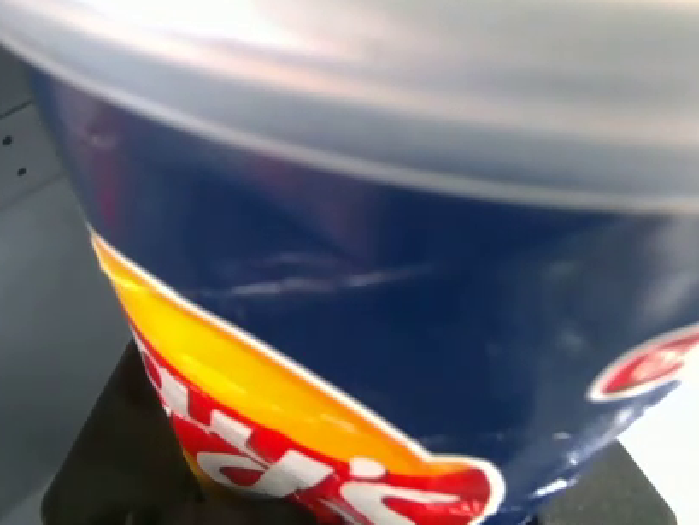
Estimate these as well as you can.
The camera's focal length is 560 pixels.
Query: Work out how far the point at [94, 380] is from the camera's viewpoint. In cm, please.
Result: It's about 24.1 cm away.
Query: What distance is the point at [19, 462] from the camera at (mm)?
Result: Roughly 213 mm.
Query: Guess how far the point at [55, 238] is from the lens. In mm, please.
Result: 279 mm from the camera.
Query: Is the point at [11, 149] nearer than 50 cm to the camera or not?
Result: Yep
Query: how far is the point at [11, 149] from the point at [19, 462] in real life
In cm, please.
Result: approx 15.7 cm
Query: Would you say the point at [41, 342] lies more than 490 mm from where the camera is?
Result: Nope
